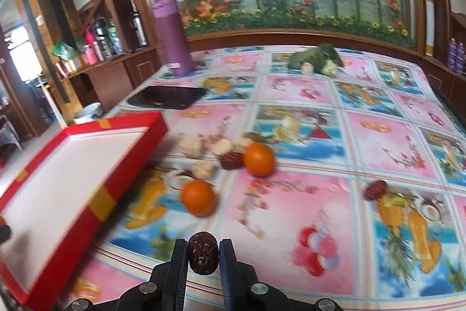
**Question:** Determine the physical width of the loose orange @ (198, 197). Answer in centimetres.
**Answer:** I'd say 3.7 cm.

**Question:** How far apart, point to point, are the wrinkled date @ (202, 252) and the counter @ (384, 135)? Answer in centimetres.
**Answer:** Roughly 30.2 cm.

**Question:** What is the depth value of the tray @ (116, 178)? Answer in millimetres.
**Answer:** The depth is 208 mm.

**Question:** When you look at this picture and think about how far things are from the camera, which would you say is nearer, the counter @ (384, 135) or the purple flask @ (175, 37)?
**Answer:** The counter.

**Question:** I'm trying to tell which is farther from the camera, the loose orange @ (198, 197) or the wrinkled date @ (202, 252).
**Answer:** The loose orange is more distant.

